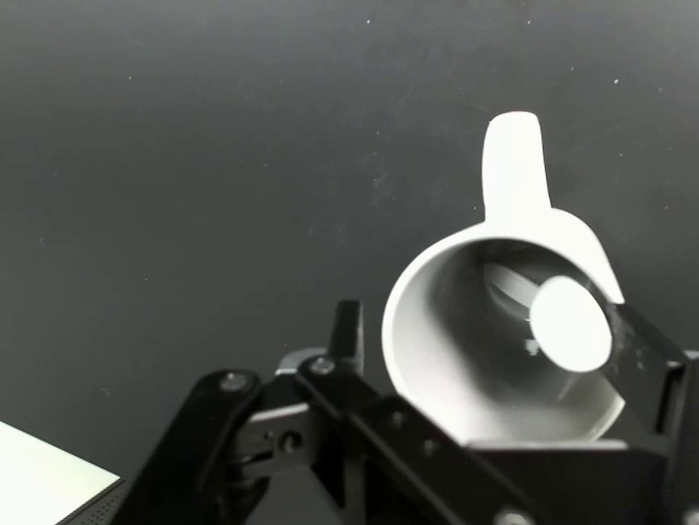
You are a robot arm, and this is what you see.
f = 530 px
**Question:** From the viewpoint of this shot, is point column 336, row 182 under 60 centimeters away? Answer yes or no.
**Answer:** Yes.

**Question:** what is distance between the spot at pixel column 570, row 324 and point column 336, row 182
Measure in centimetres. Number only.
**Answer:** 18.9

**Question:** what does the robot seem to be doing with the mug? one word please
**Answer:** grasping

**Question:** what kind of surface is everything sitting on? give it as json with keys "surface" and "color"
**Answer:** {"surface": "flat surface, likely a tabletop", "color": "dark grey"}

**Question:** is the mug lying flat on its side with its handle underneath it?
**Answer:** no, the handle is sticking out where you can see it.

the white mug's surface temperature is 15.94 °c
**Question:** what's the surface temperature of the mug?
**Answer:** 15.94 °c

